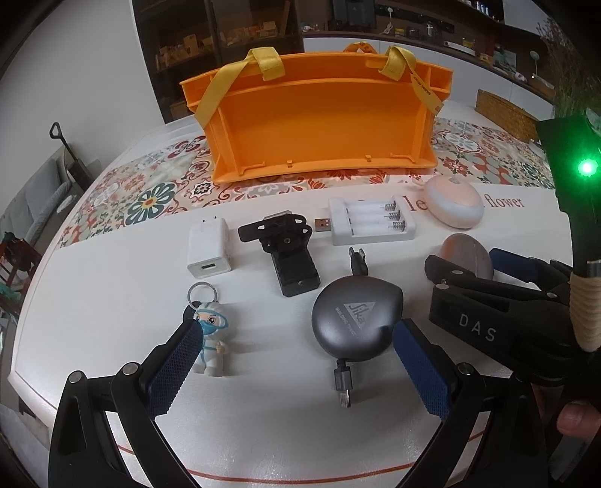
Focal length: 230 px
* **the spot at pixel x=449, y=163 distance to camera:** 27.4 centimeters
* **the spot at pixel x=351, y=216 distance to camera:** 21.1 centimeters
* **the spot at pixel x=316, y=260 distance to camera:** 18.9 centimeters
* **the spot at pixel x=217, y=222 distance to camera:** 19.8 centimeters
